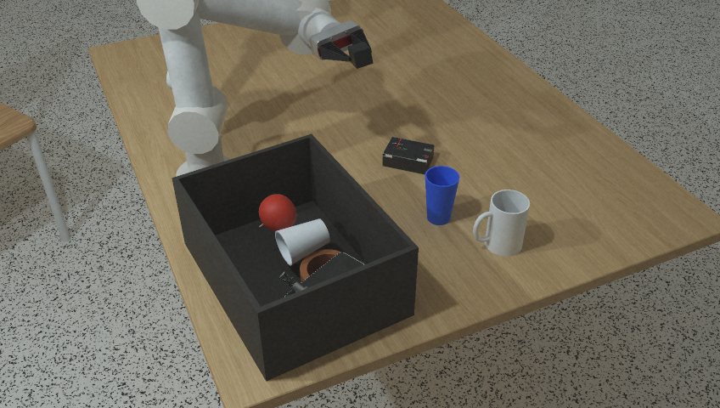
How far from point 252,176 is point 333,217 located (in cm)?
18.8

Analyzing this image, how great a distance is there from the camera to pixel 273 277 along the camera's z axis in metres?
1.465

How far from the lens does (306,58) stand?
2.154 m

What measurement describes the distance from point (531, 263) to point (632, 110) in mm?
1883

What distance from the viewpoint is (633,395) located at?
79.77 inches

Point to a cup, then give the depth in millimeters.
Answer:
[301,240], 1416 millimeters

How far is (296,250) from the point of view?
1410 mm

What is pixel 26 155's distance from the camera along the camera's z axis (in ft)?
9.450

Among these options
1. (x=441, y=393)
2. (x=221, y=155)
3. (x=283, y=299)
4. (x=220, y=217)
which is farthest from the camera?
(x=441, y=393)

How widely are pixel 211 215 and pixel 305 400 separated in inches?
28.23

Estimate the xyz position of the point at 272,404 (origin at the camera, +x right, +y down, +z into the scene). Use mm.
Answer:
(-147, 335, 1260)

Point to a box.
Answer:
[407, 155]

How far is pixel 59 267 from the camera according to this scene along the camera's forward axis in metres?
2.408

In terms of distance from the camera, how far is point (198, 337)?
136.3 cm

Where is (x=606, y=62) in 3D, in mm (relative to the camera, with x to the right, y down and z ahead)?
(1132, -649, 3450)

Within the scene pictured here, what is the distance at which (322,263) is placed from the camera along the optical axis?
1.460m

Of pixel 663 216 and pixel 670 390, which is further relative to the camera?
pixel 670 390

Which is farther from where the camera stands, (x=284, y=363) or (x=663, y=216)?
(x=663, y=216)

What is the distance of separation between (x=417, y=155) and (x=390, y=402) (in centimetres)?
70.3
